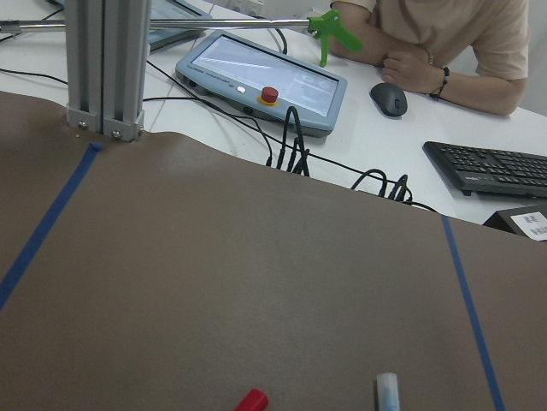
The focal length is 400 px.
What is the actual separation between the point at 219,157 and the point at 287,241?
0.13m

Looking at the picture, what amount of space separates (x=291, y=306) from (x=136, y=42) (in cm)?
26.0

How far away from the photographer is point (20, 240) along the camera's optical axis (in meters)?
0.31

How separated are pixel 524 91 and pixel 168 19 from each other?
88.6cm

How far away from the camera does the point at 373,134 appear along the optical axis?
787 mm

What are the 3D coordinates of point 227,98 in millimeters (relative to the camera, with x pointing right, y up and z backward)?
(-81, 191, -700)

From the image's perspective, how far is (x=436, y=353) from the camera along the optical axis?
0.35m

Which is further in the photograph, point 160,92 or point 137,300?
point 160,92

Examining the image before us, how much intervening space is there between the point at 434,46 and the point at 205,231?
94.9cm

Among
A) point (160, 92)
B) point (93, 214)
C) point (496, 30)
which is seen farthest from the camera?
point (496, 30)

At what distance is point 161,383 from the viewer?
26.7cm

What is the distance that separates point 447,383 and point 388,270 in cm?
11.3

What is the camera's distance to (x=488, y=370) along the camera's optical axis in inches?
13.88

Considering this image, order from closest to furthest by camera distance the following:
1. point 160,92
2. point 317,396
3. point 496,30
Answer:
1. point 317,396
2. point 160,92
3. point 496,30

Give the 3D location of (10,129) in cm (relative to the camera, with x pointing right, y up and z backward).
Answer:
(-25.2, 7.4, -37.8)

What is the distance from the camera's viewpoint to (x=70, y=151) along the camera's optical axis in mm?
381

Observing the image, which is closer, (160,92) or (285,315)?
(285,315)

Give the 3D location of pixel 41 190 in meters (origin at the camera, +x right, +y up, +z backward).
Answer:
(-0.200, 0.014, -0.342)

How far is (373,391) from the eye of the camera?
1.008 ft

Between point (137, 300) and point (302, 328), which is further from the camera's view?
point (302, 328)

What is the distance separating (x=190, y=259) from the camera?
34.0 centimetres

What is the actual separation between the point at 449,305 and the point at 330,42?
767 millimetres

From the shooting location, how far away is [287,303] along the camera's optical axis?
0.34 meters
